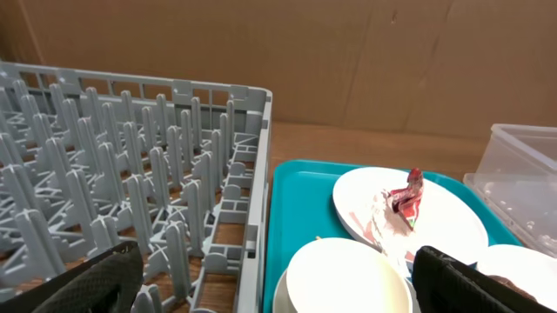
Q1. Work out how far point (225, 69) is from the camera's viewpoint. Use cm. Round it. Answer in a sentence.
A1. It's 57 cm away.

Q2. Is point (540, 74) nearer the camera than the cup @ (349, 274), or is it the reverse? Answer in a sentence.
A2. Pretty sure it's the cup @ (349, 274).

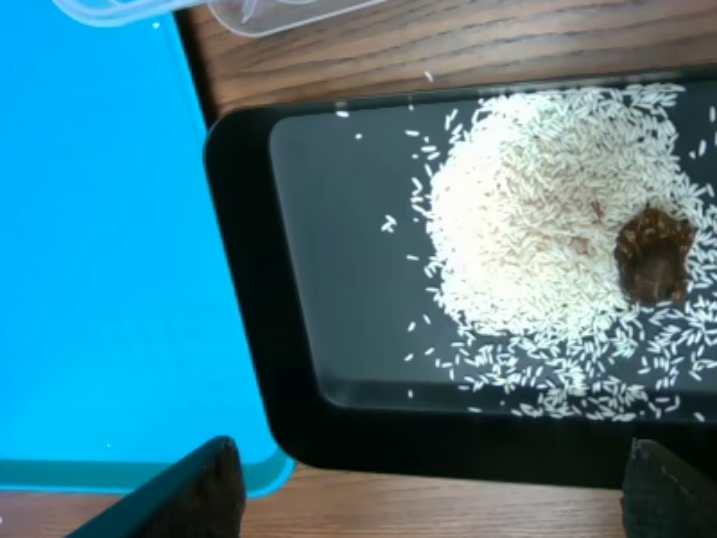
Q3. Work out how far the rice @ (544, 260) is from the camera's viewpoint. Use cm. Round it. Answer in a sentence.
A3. It's 26 cm away.

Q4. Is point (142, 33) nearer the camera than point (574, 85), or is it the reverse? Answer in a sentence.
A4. Pretty sure it's point (574, 85).

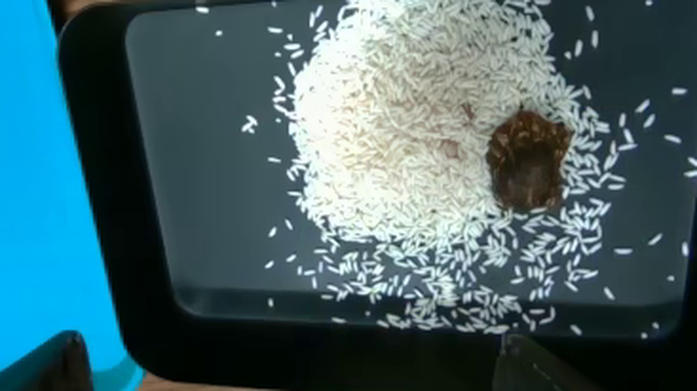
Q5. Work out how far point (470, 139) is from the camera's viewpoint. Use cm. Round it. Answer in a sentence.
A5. It's 27 cm away.

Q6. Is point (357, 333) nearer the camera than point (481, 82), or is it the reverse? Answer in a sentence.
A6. Pretty sure it's point (481, 82).

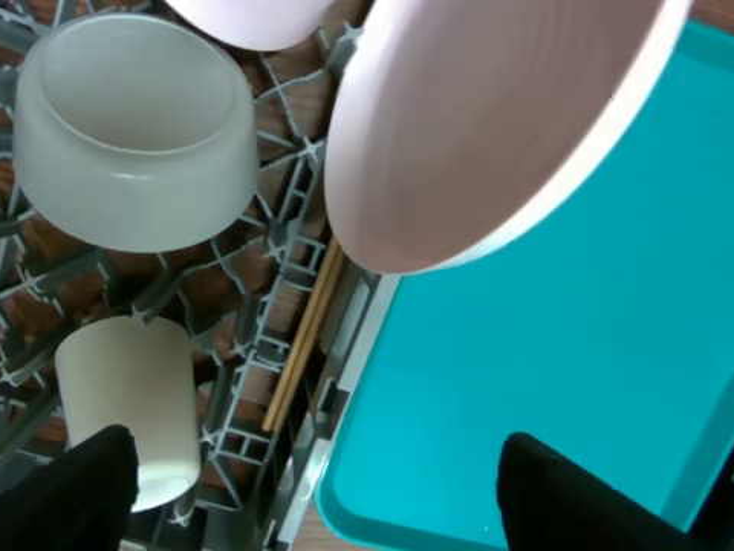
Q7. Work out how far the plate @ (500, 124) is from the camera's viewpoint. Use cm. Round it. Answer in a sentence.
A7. It's 18 cm away.

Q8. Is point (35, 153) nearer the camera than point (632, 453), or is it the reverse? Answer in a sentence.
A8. Pretty sure it's point (35, 153).

